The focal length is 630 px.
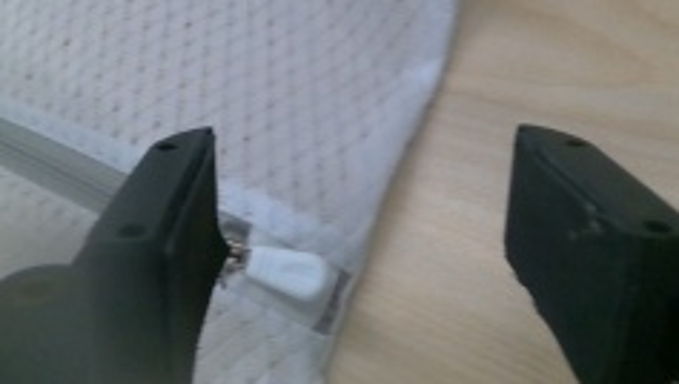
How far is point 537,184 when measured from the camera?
94 mm

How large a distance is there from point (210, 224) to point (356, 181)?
0.08 m

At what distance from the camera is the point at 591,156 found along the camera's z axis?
0.301ft

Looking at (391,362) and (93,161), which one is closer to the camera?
(391,362)

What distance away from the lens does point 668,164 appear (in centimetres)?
15.2

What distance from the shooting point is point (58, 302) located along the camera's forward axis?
6.5 cm

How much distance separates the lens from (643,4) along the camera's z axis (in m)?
0.16

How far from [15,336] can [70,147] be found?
6.34 inches

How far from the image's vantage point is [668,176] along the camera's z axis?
151 millimetres

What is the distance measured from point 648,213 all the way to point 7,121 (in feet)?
0.71

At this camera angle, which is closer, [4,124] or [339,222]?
[339,222]

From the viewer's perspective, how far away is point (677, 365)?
77 mm

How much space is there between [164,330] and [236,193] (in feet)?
0.36

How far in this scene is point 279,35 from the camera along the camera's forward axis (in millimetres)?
189

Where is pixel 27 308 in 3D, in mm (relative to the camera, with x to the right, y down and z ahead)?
(-33, 12, 65)

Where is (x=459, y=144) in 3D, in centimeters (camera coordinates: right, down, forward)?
(3.2, -1.3, 17.0)

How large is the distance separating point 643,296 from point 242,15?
15.4cm

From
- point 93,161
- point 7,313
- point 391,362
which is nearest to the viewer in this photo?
point 7,313

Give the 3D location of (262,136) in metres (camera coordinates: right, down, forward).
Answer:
(-0.023, -0.017, 0.184)

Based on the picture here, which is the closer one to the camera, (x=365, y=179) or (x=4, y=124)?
(x=365, y=179)

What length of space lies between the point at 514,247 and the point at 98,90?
0.16 m

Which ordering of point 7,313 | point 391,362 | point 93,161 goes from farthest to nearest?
point 93,161 > point 391,362 > point 7,313

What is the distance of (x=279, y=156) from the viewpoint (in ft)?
0.59
